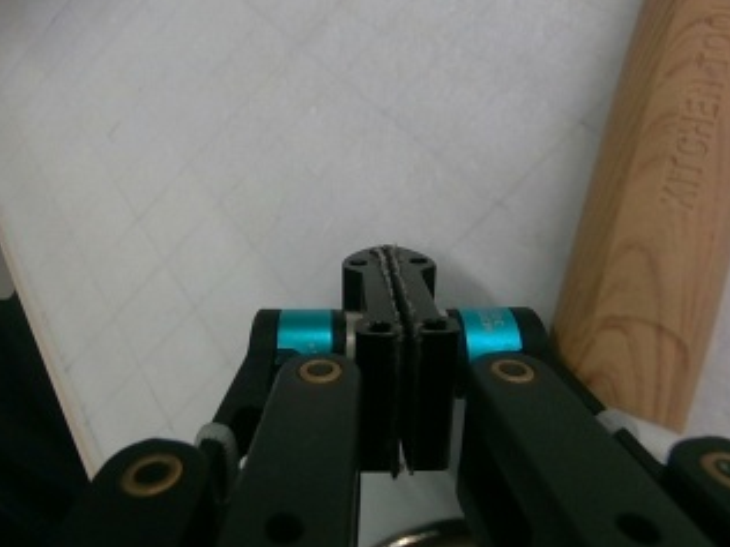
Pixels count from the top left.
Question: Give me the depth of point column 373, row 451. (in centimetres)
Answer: 7.8

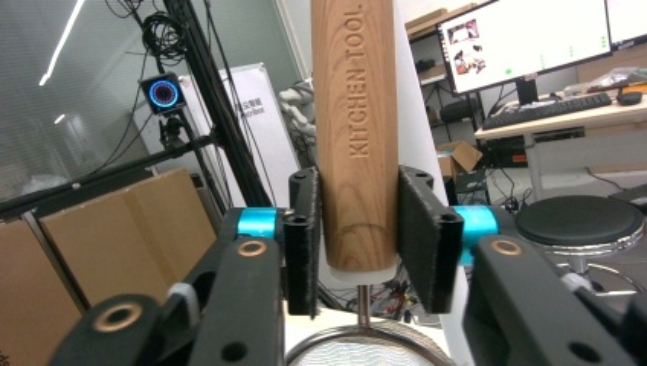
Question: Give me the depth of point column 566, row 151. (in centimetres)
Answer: 150.4

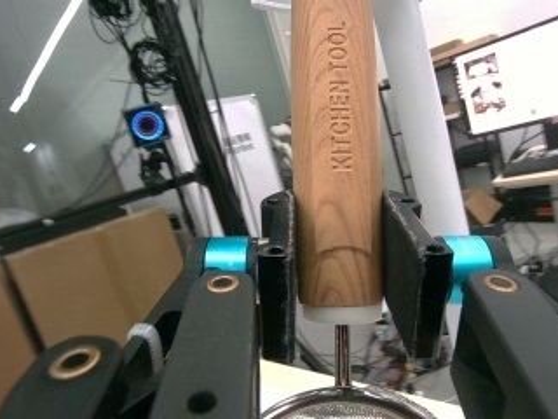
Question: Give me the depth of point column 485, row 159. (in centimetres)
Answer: 247.9

